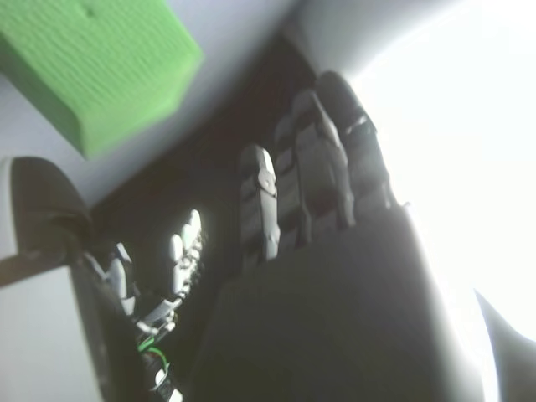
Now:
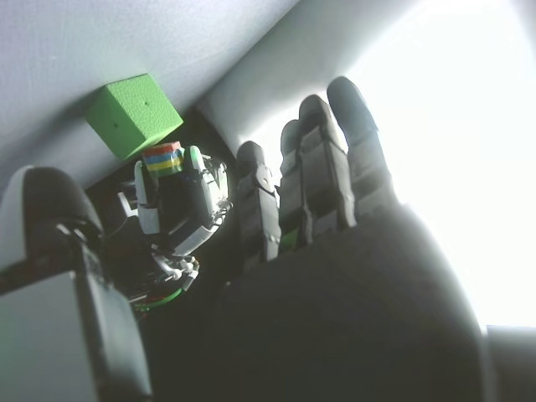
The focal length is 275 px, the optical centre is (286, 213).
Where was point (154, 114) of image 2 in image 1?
[111, 38]
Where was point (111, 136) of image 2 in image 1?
[42, 106]
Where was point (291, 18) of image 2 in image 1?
out of view
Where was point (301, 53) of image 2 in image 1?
out of view
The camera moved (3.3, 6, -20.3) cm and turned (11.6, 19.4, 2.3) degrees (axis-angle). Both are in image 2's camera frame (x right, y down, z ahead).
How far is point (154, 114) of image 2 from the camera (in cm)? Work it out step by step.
Same point in image 1: (111, 38)
Lens distortion: small
With the camera's turn undone = (111, 38) rotated by (-11.6, -19.4, -2.3) degrees = (-35, 76)
Disparity in x = -35 − 154 = -189 px
Pixels from centre = -35 − 286 = -321 px
Depth = (focal length × move right − pixels from centre × move ahead) ÷ disparity = (275 × 3.3 − (-321) × (-20.3)) ÷ (-189) = (907.5 − 6516.3) ÷ (-189) = -5608.8 ÷ (-189) = 29.7 cm
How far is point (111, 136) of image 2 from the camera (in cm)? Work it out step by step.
Same point in image 1: (42, 106)
Lens distortion: small
With the camera's turn undone = (42, 106) rotated by (-11.6, -19.4, -2.3) degrees = (-181, 145)
Disparity in x = -181 − 111 = -292 px
Pixels from centre = -181 − 286 = -467 px
Depth = (focal length × move right − pixels from centre × move ahead) ÷ disparity = (275 × 3.3 − (-467) × (-20.3)) ÷ (-292) = (907.5 − 9480.1) ÷ (-292) = -8572.6 ÷ (-292) = 29.4 cm
